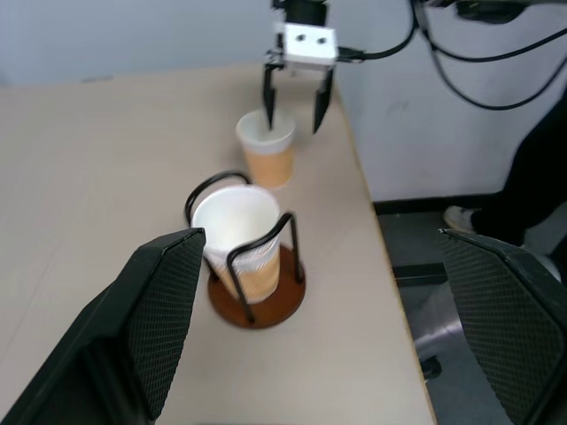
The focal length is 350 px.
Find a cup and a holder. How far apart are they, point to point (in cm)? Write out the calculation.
Cup: at (268, 150), depth: about 39.9 cm
Holder: at (270, 312), depth: about 32.9 cm
Gap across the image: about 16.6 cm
Depth gap = 39.9 - 32.9 = 7.0 cm
Straight-line distance = sqrt(gap across the image^2 + depth gap^2) = sqrt(16.6^2 + 7.0^2) = 18.0 cm
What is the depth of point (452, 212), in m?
1.18
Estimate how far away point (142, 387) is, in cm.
6.5
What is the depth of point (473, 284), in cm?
8.6
